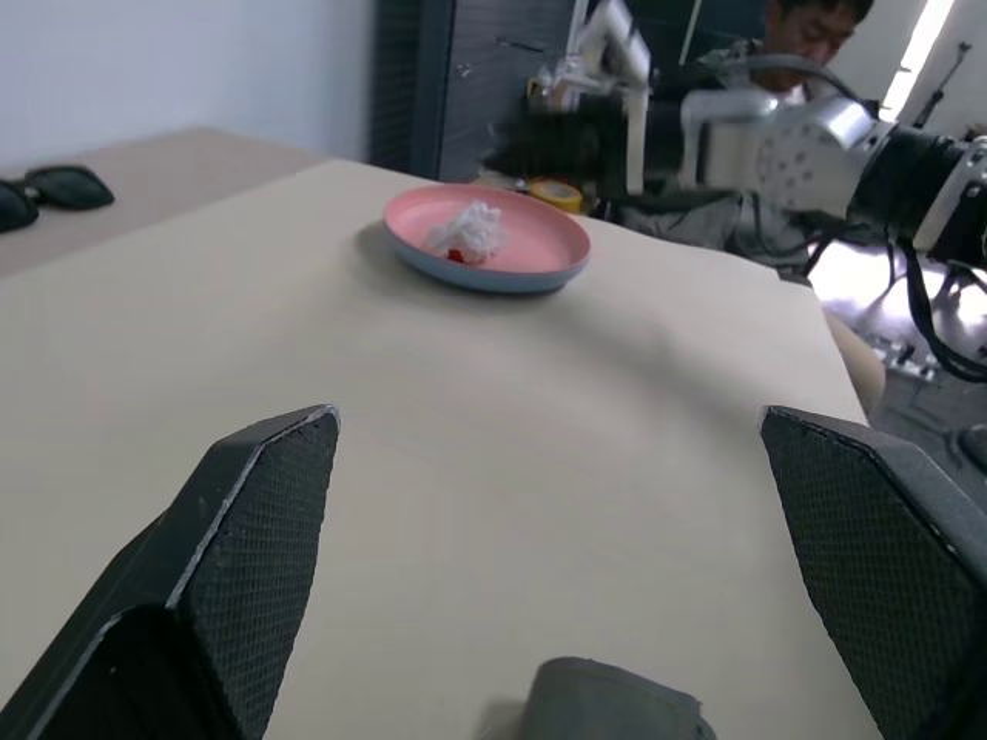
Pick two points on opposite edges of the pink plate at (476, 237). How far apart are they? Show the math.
True size ≈ 18.3 cm
Edges: (385, 219), (586, 259)
Apparent size = √((586 − 385)² + (259 − 219)²) = 205 px
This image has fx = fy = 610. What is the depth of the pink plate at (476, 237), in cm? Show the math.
Distance from the camera = focal length × true size ÷ apparent size = 610 × 18.3 ÷ 205 = 54.5 cm
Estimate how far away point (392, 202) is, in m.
0.55
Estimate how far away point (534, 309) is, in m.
0.49
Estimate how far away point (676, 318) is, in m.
0.53
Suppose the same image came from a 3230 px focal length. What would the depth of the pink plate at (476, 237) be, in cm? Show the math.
Distance from the camera = focal length × true size ÷ apparent size = 3230 × 18.3 ÷ 205 = 288.3 cm
